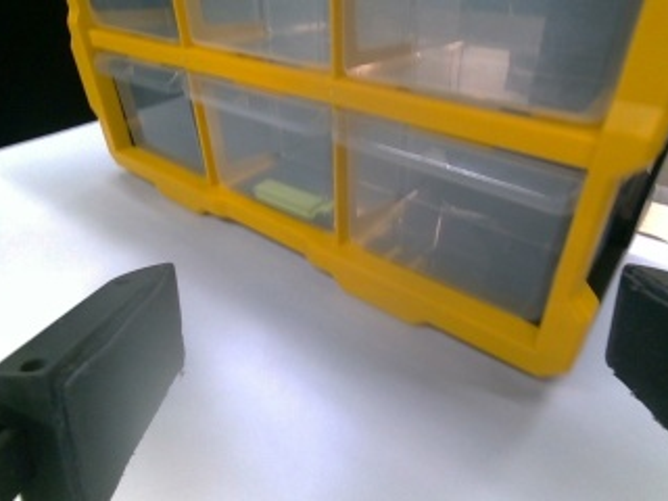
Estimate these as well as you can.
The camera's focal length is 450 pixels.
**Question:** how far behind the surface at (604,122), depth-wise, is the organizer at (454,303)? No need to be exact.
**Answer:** 0.08 m

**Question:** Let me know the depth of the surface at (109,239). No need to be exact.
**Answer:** 0.32 m

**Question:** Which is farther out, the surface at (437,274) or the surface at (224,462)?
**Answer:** the surface at (437,274)

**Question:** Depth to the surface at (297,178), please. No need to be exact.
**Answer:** 0.28 m

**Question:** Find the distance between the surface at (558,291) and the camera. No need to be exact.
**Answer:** 0.18 m

